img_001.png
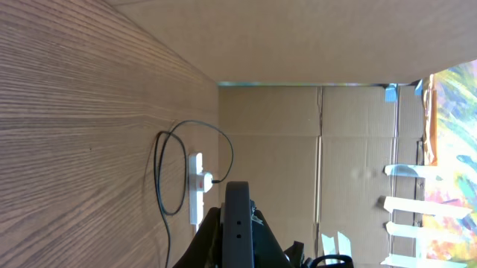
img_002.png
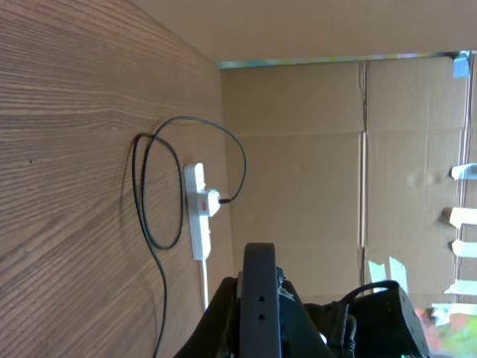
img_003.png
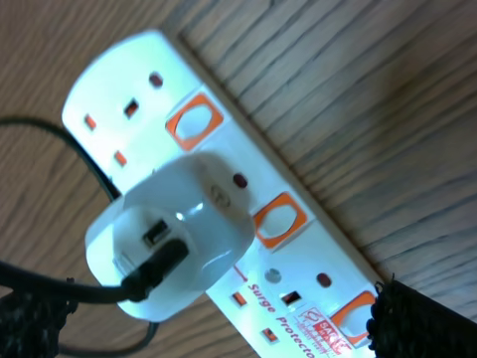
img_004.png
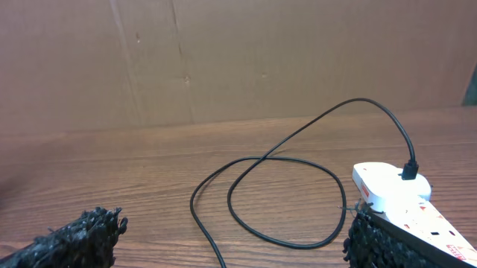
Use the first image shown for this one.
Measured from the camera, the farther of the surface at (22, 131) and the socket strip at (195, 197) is the socket strip at (195, 197).
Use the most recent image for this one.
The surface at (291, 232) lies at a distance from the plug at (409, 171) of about 0.159 metres.
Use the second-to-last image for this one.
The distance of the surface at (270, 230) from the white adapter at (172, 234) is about 0.045 metres.
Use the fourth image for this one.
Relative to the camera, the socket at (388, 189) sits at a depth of 0.284 metres.
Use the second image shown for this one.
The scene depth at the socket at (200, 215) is 0.658 metres.
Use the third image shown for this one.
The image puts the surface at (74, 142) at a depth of 0.185 metres.
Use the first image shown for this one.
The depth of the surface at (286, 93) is 1.040 metres.
